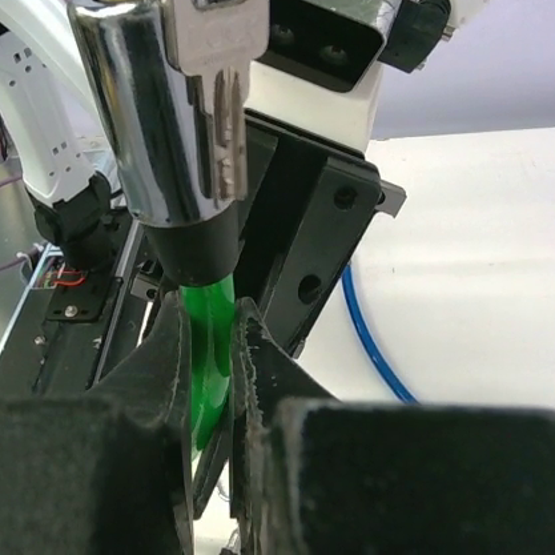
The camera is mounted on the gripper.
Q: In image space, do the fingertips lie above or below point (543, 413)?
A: above
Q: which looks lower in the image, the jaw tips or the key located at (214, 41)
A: the jaw tips
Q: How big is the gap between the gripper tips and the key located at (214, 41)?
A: 8 cm
